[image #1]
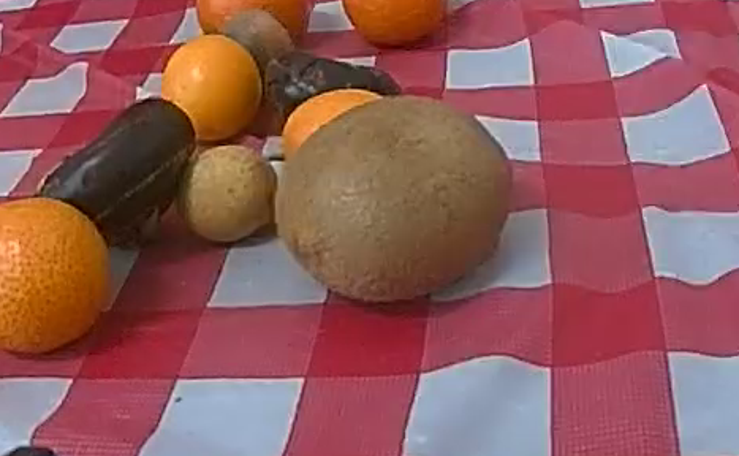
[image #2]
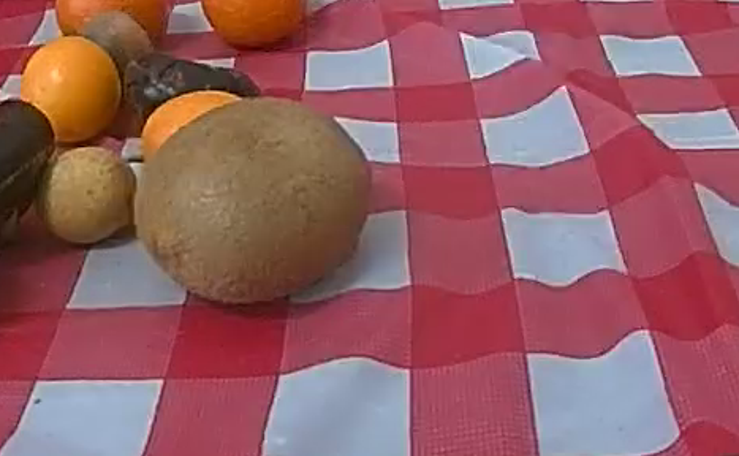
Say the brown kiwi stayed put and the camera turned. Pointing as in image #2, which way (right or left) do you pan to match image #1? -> left
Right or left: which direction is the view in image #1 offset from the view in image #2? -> left
